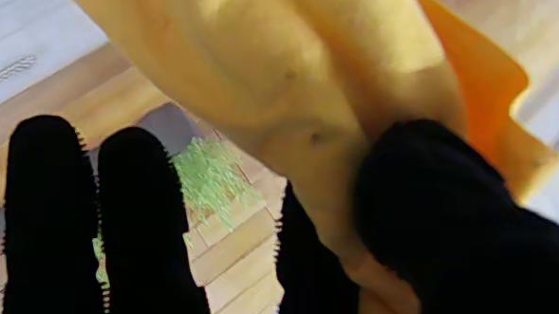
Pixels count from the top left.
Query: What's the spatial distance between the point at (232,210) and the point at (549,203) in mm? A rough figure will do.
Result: about 429 mm
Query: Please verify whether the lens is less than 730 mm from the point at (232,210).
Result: yes
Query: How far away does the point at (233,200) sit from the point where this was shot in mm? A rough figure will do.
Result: about 524 mm
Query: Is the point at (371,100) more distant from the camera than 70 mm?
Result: yes
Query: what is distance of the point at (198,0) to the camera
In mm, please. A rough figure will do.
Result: about 93 mm
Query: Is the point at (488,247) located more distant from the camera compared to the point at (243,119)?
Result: no
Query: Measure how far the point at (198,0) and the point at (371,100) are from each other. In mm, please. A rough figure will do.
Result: about 35 mm
